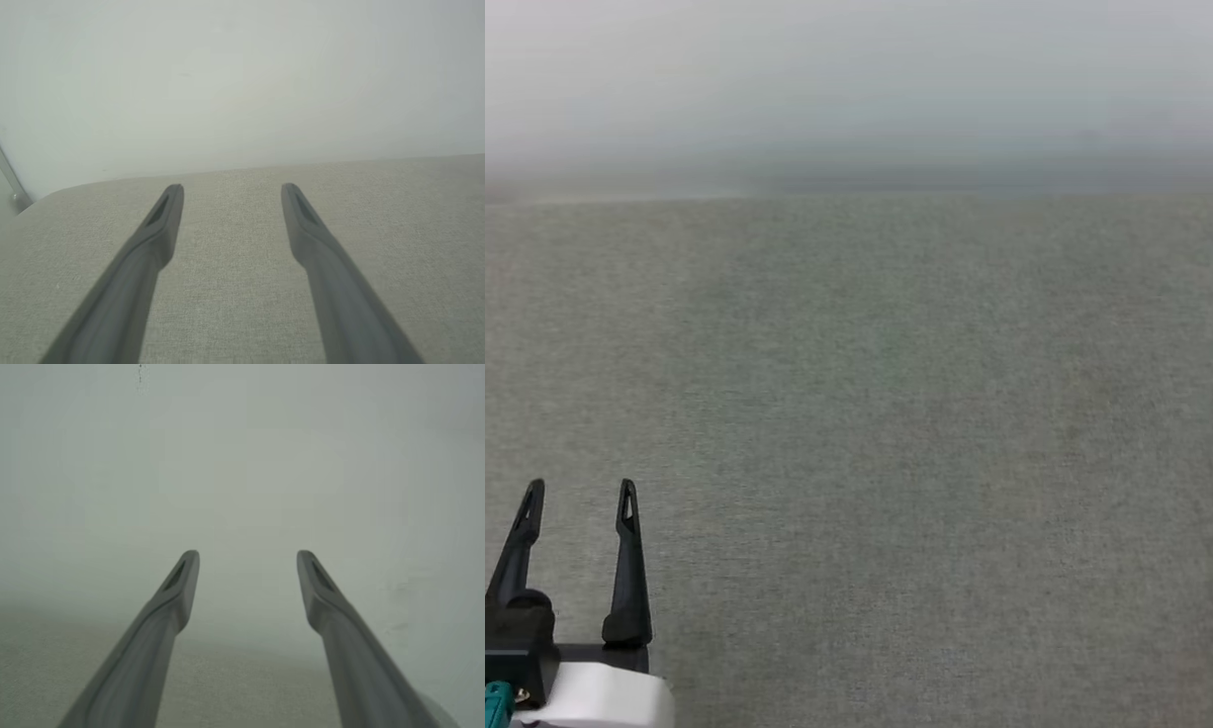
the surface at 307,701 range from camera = 36.6 cm
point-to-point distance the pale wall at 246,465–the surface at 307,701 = 45.7 cm
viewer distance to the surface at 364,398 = 49.2 cm
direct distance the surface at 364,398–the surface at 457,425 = 19.5 cm
